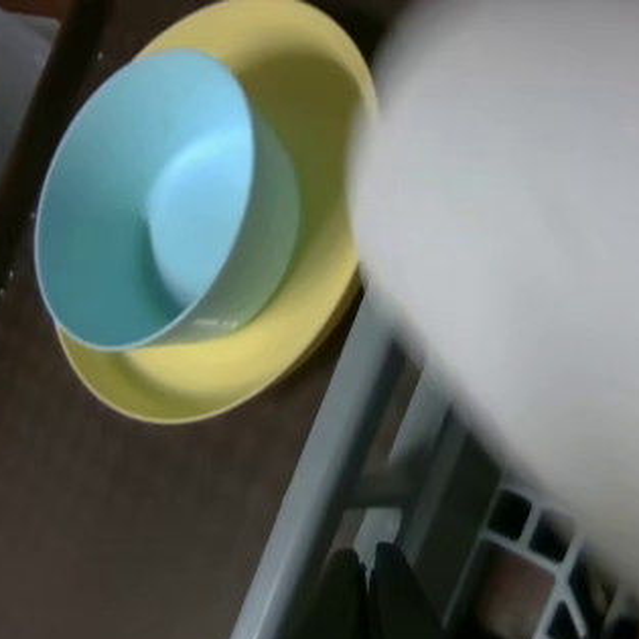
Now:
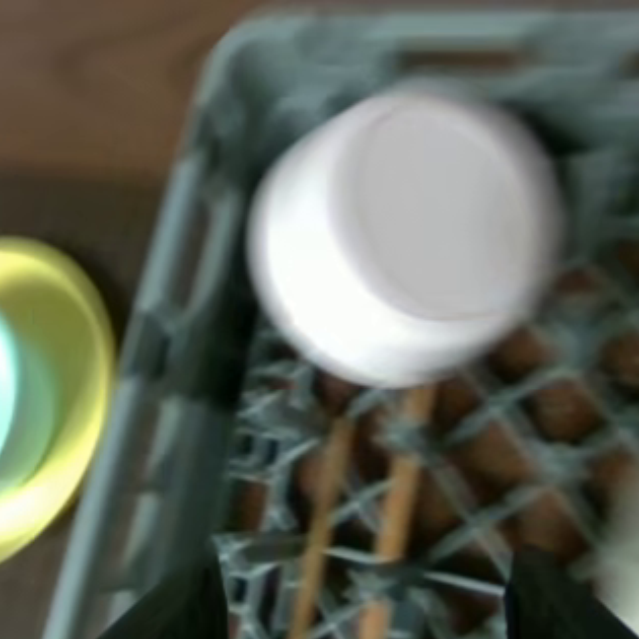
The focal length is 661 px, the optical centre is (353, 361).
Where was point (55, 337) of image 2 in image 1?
[309, 126]
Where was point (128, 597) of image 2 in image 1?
[394, 517]
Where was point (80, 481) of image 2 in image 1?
[325, 326]
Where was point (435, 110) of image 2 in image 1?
out of view
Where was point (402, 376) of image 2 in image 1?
out of view
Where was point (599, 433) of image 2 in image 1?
out of view
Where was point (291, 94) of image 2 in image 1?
out of view
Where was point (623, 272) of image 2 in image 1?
out of view
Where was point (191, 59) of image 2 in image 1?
out of view
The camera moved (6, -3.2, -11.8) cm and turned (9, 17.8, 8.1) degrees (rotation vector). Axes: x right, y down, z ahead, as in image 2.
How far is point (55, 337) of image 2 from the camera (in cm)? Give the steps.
In image 1: (309, 126)
Lens distortion: small
With the camera's turn undone = (309, 126) rotated by (-9, -17.8, -8.1) degrees = (71, 248)
Shift in y = 248 − 337 = -89 px
Pixels from centre = 248 − 361 = -113 px
Depth = (focal length × move down − pixels from centre × move ahead) / shift = (661 × (-3.2) − (-113) × (-11.8)) / (-89) = (-2115.2 − 1333.4) / (-89) = -3448.6 / (-89) = 38.7 cm
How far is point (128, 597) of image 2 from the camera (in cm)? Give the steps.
In image 1: (394, 517)
Lens distortion: small
With the camera's turn undone = (394, 517) rotated by (-9, -17.8, -8.1) degrees = (214, 645)
Shift in x = 214 − 128 = 86 px
Pixels from centre = 214 − 353 = -139 px
Depth = (focal length × move right − pixels from centre × move ahead) / shift = (661 × 6 − (-139) × (-11.8)) / 86 = (3966 − 1640.2) / 86 = 2325.8 / 86 = 27.0 cm
